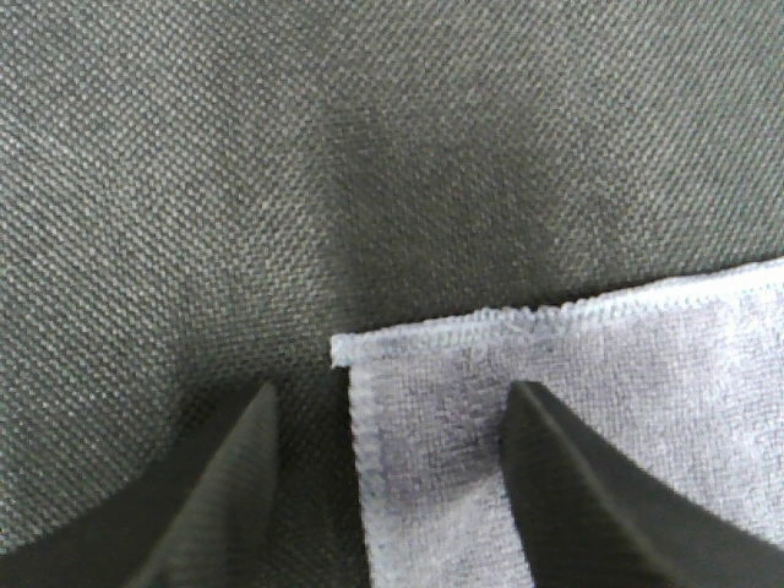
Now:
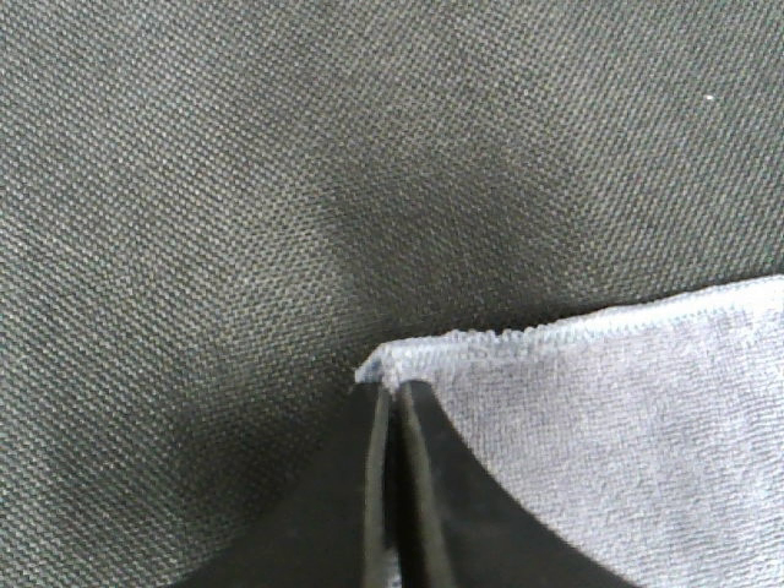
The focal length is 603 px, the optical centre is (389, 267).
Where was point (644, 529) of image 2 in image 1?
hidden
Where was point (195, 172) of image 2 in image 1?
[213, 78]
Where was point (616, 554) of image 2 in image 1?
hidden
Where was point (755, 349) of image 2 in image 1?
out of view
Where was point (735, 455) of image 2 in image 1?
out of view
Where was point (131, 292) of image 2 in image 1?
[134, 207]
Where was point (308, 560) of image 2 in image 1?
on the gripper
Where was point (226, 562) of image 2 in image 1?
on the gripper
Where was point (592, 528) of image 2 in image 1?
hidden
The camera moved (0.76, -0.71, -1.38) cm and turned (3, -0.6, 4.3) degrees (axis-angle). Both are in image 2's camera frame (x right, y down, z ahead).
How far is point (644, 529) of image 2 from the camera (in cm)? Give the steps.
Match in image 1: hidden, so can't triangulate
Depth by eye ≈ 13.0 cm
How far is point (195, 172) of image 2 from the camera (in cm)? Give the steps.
Match in image 1: (213, 78)
Lens distortion: small
Without the rotation = (213, 78) rotated by (-3, 0.6, -4.3) degrees = (210, 126)
Shift in y = 126 - 172 = -46 px
Pixels from centre = 126 - 267 = -141 px
Depth = (focal length · move down - pixels from centre · move ahead) / shift = (603 · (-0.71) - (-141) · (-1.38)) / (-46) = (-428.13 - 194.58) / (-46) = -622.71 / (-46) = 13.5 cm
